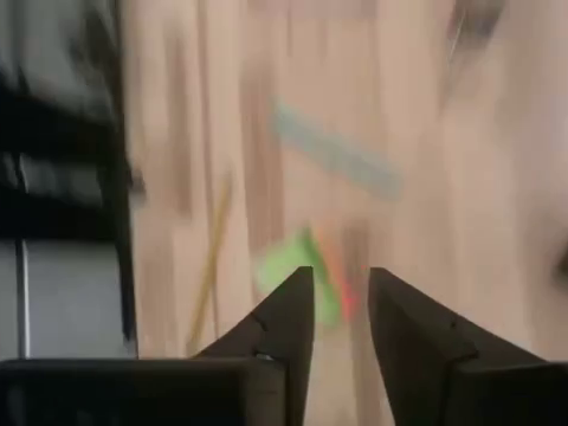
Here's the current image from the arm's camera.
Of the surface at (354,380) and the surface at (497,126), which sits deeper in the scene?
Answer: surface at (354,380)
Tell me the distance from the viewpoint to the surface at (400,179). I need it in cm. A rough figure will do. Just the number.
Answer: 29
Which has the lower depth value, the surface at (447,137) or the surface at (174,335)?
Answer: surface at (447,137)
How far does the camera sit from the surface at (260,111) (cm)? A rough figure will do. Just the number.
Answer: 34
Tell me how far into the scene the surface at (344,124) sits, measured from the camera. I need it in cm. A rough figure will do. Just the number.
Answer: 31
